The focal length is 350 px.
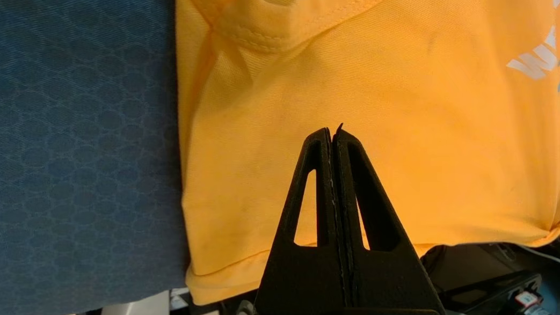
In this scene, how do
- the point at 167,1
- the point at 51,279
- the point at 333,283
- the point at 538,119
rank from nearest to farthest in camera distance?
the point at 333,283 < the point at 167,1 < the point at 51,279 < the point at 538,119

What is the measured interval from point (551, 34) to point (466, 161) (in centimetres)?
8.8

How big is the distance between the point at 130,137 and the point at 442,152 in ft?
0.546

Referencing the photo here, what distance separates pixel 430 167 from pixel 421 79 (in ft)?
0.206

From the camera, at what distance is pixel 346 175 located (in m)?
0.099

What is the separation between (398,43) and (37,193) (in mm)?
146

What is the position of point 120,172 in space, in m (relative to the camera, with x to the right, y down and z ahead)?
(-0.057, 0.005, 0.128)

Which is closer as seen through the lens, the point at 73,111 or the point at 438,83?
the point at 73,111

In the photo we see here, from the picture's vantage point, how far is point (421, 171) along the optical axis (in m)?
0.200

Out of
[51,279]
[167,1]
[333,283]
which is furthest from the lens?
[51,279]

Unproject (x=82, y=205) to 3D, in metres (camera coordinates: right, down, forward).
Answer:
(-0.071, 0.017, 0.129)

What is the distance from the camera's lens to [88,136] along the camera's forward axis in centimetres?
11.6

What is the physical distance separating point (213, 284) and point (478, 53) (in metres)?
0.178

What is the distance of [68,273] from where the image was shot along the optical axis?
145mm

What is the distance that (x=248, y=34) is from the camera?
0.107m

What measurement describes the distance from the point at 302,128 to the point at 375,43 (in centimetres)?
4.6

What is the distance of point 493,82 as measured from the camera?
0.193m

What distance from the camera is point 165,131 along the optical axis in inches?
4.96

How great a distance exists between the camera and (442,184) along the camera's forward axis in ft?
0.711

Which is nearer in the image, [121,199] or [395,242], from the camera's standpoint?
[395,242]

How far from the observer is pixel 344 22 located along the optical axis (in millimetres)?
129

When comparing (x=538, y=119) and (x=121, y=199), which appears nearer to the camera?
(x=121, y=199)

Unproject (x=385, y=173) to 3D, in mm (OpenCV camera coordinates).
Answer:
(57, 9, 186)
